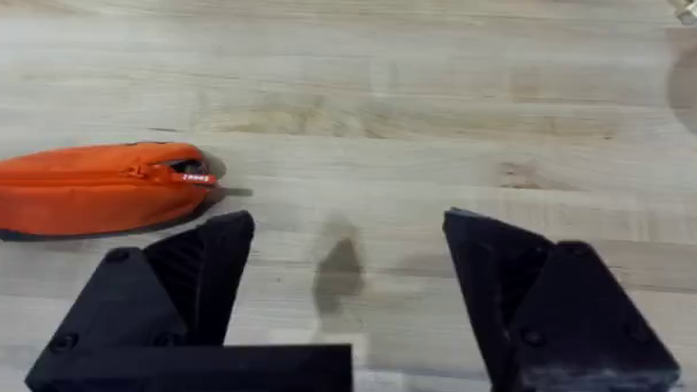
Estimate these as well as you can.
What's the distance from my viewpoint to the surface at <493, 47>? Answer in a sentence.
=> The z-distance from the camera to the surface at <493, 47> is 447 millimetres.
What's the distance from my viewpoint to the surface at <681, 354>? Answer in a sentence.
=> The z-distance from the camera to the surface at <681, 354> is 378 millimetres.
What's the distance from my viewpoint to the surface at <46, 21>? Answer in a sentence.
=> The z-distance from the camera to the surface at <46, 21> is 484 millimetres.
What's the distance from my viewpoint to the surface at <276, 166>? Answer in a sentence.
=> The z-distance from the camera to the surface at <276, 166> is 433 millimetres.
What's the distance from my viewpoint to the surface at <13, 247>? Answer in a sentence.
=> The z-distance from the camera to the surface at <13, 247> is 430 millimetres.
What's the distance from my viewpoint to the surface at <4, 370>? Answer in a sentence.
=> The z-distance from the camera to the surface at <4, 370> is 406 millimetres.
